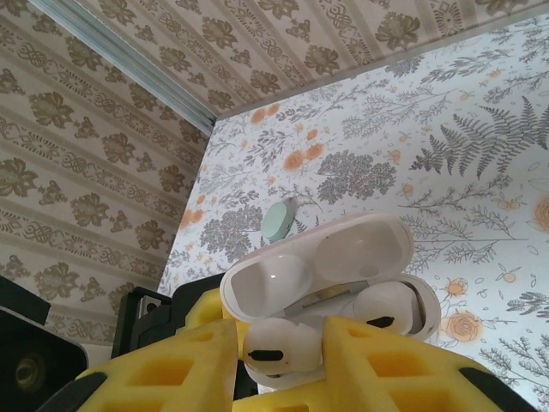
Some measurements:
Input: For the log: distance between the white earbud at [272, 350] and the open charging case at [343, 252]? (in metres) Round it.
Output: Going straight from the white earbud at [272, 350] to the open charging case at [343, 252] covers 0.04 metres.
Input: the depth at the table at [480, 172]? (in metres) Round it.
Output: Looking through the camera, the table at [480, 172] is about 0.38 metres away.
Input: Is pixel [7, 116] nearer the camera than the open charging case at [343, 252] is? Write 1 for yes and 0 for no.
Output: 0
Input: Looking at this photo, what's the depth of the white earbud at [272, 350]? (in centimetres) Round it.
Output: Seen from the camera, the white earbud at [272, 350] lies at a depth of 10 centimetres.
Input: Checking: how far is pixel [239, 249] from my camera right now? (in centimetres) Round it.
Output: The range from the camera to pixel [239, 249] is 57 centimetres.
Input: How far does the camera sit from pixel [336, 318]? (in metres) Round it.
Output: Pixel [336, 318] lies at roughly 0.09 metres from the camera.
